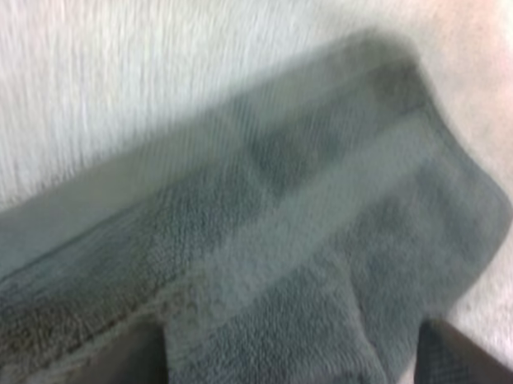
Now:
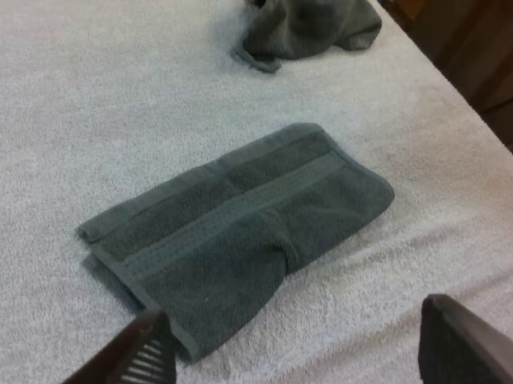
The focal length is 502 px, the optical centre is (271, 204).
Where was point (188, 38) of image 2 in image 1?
out of view
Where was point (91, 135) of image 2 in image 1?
out of view
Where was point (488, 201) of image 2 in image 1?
out of view
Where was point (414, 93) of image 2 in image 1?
out of view
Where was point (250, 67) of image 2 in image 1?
out of view
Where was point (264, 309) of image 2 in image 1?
out of view
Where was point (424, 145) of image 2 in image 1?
out of view
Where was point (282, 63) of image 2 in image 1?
out of view
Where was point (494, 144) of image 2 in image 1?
out of view
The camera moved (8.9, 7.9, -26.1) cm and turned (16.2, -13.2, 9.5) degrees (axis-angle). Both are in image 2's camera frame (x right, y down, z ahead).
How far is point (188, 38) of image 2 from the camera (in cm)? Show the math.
Match in image 1: out of view, so can't triangulate
Depth by eye ≈ 46.0 cm
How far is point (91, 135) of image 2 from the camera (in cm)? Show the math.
Match in image 1: out of view, so can't triangulate
Depth by eye ≈ 36.1 cm
